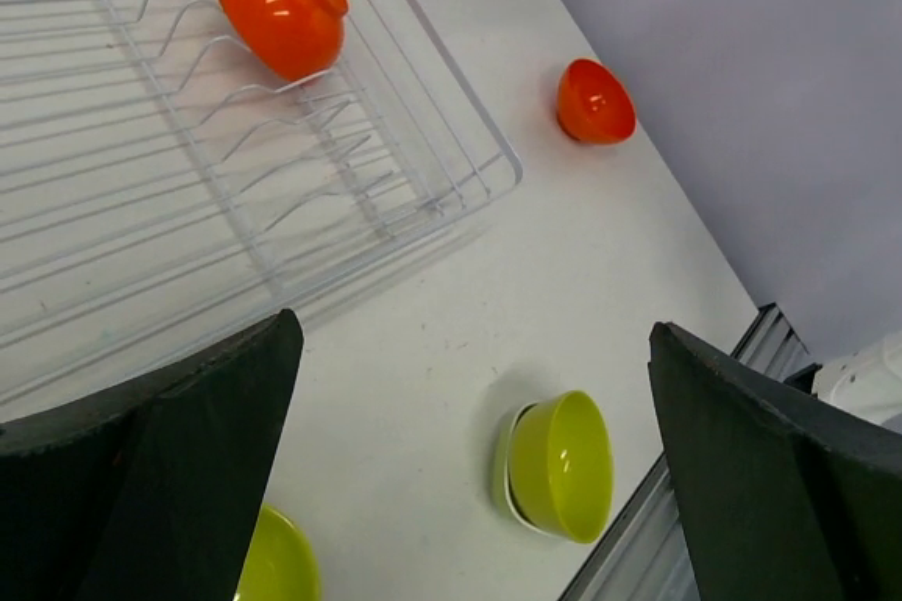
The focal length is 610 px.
**Question:** State which way the rack located at column 189, row 194 must move sideways for it to be horizontally centred in the photo.
**Answer:** right

**Question:** Is advancing the gripper 0.18 m too little to take its fingertips up to the rack located at column 189, row 194? Return a boolean.
**Answer:** True

